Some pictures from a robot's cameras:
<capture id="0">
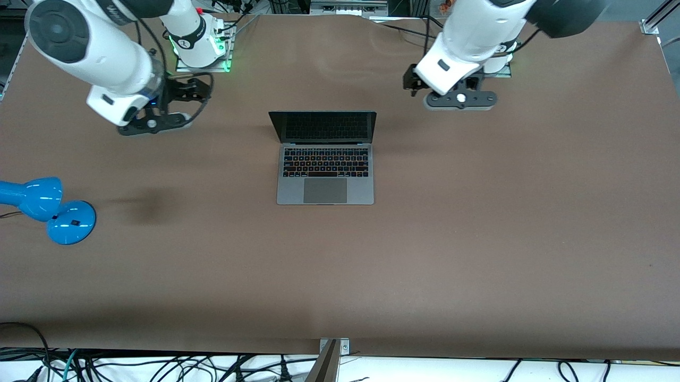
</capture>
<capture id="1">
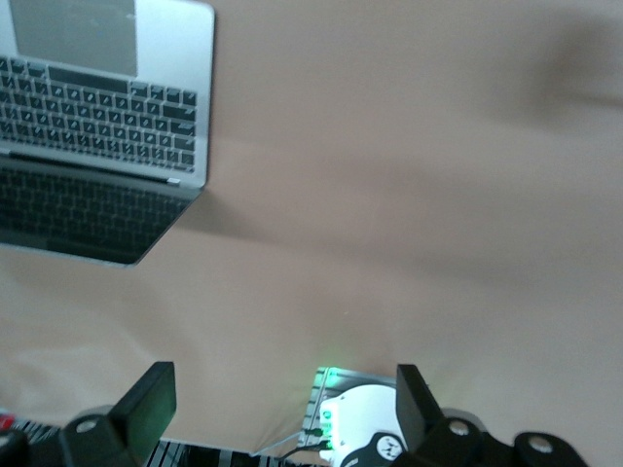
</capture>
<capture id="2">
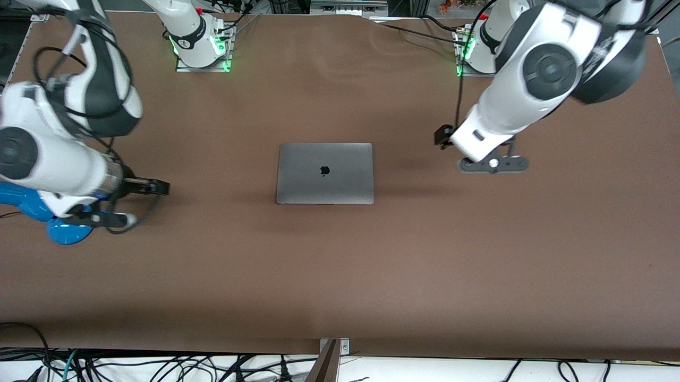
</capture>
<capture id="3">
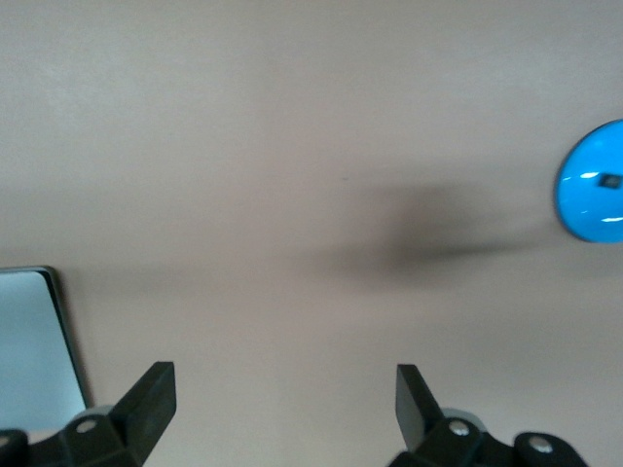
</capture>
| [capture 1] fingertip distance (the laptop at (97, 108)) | 17.5 in |
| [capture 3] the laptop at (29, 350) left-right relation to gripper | left |
